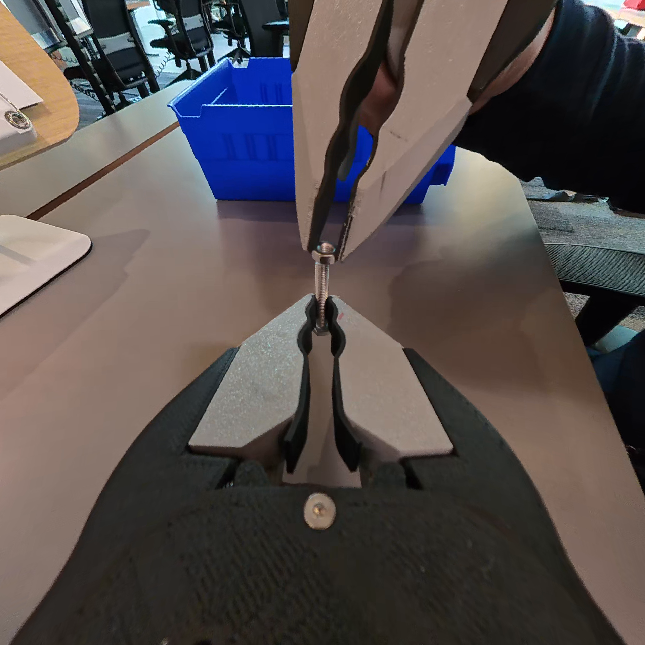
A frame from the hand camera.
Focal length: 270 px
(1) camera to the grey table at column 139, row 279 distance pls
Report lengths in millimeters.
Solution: approx. 265 millimeters
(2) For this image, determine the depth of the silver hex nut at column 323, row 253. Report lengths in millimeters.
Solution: approx. 107 millimeters
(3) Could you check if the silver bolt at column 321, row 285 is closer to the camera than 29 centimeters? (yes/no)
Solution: yes
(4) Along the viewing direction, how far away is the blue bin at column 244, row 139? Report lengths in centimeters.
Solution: approx. 28 centimeters
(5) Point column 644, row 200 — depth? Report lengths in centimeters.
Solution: approx. 23 centimeters
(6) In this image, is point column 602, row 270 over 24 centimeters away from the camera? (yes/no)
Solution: yes
